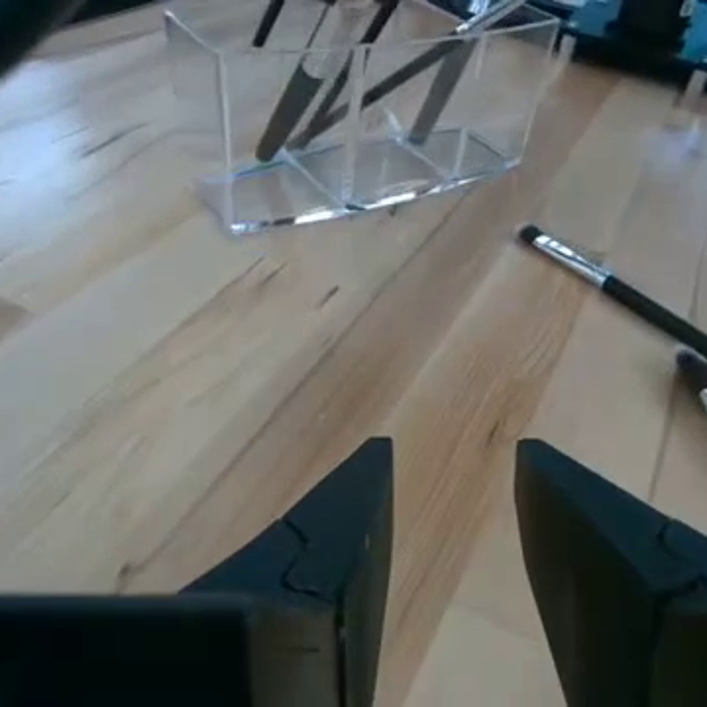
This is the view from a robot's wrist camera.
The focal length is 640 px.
Prompt: Q: how far are the fingertips from the tray @ [323, 181]? (Unit: cm)
Response: 25.5 cm

